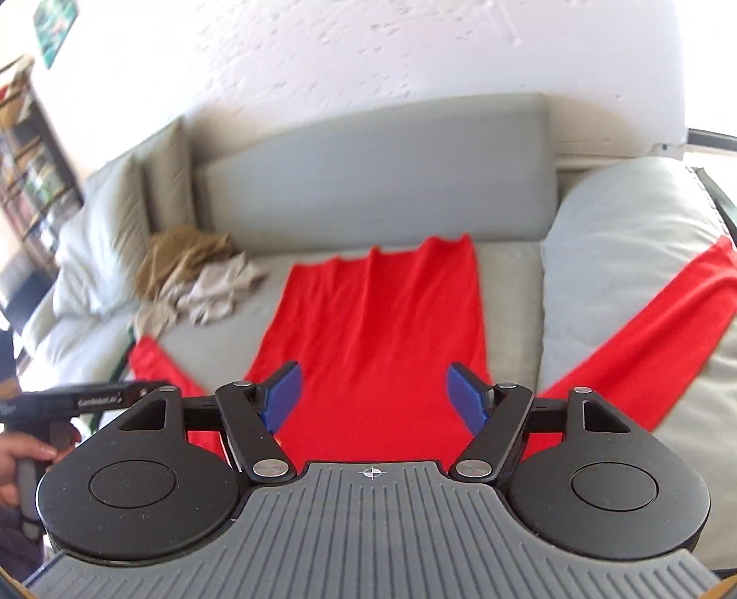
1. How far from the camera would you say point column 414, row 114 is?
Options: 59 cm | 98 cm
59 cm
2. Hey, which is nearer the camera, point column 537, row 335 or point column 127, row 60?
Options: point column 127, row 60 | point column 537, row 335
point column 537, row 335
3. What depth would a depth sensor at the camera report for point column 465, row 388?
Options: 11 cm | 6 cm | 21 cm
11 cm
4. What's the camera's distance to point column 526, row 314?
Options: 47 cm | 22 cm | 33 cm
47 cm
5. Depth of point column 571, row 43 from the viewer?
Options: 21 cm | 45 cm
45 cm
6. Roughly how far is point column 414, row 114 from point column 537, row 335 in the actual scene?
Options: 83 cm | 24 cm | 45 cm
45 cm
